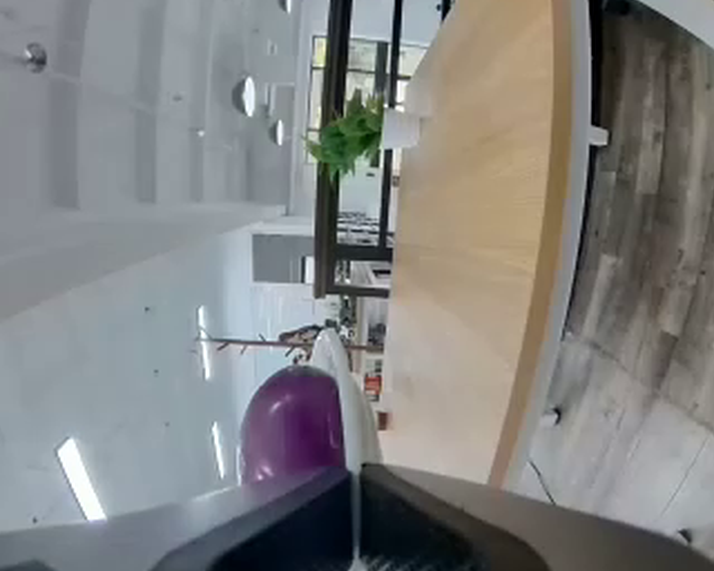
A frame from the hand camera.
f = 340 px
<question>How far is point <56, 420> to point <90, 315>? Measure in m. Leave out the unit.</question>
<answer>1.15</answer>
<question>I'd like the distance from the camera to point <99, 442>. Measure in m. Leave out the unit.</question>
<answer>3.02</answer>
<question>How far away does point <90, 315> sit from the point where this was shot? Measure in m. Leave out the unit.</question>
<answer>3.07</answer>
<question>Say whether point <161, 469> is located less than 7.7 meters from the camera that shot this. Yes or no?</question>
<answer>Yes.</answer>
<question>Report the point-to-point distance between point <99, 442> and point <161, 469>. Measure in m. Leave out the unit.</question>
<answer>1.70</answer>
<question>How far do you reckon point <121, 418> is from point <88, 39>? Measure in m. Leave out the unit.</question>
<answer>4.33</answer>
